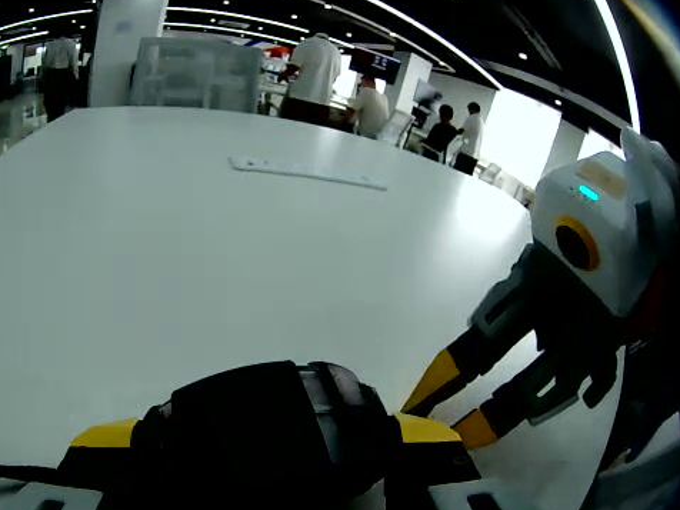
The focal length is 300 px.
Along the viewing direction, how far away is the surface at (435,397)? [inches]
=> That's 6.6 in.
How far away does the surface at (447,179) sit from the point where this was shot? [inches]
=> Close to 33.0 in.
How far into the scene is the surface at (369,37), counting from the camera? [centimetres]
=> 526.6 cm from the camera.
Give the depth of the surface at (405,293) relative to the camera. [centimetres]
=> That's 27.4 cm.
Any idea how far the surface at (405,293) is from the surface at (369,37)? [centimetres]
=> Estimated: 688.8 cm.
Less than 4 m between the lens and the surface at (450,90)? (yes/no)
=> No.
